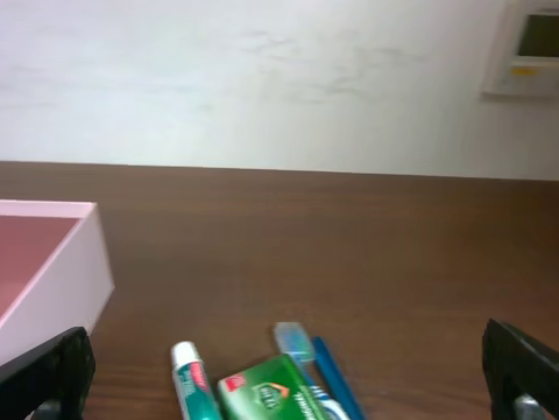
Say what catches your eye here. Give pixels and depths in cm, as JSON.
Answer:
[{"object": "wall panel", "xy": [551, 48], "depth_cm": 54.3}, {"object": "toothpaste tube", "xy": [197, 383], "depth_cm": 25.4}, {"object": "blue toothbrush", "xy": [295, 343], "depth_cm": 29.8}, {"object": "green packet", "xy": [275, 392], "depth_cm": 24.1}]

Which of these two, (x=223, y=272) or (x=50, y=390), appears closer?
(x=50, y=390)

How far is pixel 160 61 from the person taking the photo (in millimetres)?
542

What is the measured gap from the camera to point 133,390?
0.269 metres

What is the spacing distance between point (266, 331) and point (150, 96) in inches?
16.17

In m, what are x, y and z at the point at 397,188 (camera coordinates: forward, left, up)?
(0.602, -0.187, 0.034)

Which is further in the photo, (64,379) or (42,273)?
(42,273)

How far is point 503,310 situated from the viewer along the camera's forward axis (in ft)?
1.198

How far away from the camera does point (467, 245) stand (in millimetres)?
465

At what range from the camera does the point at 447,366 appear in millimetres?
304

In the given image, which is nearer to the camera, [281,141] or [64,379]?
[64,379]

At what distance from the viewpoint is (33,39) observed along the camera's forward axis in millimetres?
521

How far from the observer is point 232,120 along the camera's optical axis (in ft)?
1.940

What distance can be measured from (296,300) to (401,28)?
41.1 cm

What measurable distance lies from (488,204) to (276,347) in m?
0.421

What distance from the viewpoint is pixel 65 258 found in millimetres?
278

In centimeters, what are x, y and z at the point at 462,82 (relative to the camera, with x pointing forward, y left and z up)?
(57.2, -27.7, 19.3)

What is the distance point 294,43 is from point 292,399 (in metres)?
0.464
